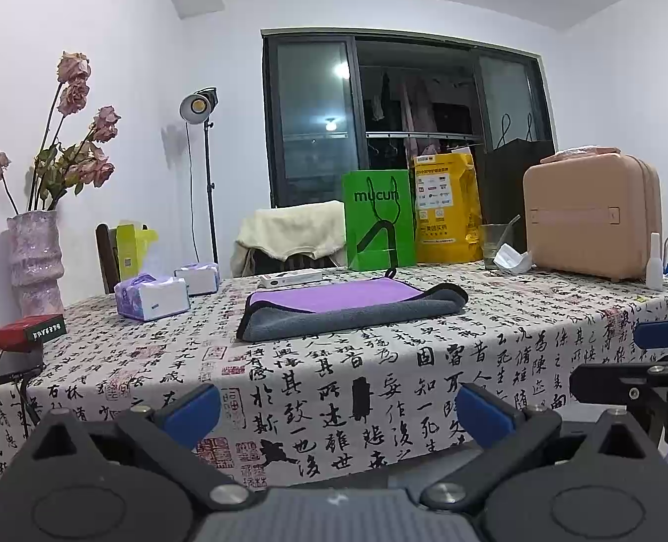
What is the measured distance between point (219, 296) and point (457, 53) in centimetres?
295.2

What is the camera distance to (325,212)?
6.031 ft

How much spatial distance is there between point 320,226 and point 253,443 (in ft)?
5.08

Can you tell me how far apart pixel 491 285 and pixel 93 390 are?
614 millimetres

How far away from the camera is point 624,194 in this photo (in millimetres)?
489

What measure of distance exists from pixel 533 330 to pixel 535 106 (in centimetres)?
313.5

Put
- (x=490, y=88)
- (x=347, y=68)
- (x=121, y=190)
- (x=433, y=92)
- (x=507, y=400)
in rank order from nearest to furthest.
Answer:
(x=507, y=400) → (x=121, y=190) → (x=347, y=68) → (x=490, y=88) → (x=433, y=92)

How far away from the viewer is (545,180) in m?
0.68

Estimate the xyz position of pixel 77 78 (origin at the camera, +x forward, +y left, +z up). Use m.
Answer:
(0.523, 0.499, 0.386)

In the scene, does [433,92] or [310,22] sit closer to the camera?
[310,22]

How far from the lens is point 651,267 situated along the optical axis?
46.6 centimetres

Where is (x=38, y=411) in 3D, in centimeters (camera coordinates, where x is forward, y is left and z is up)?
(28.3, 31.9, -14.4)

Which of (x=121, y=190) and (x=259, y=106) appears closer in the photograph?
(x=121, y=190)

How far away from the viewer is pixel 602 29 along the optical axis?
218.2cm

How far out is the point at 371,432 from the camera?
0.34 m

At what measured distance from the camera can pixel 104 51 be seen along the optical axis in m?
1.04

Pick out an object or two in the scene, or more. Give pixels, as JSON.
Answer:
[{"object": "towel", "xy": [349, 309]}]

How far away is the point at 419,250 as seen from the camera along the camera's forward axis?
41.51 inches
